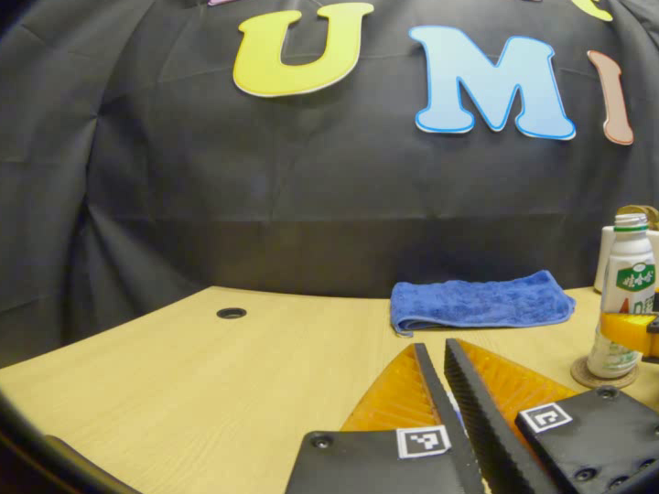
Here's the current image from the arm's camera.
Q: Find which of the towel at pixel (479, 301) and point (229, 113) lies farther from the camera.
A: Point (229, 113)
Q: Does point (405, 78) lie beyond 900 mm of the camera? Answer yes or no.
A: No
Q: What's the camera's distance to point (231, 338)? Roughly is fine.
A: 475 mm
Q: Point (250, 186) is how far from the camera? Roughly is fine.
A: 673 mm
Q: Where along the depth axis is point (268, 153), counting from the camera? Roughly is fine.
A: 647 mm
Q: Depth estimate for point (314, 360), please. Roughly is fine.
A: 405 mm
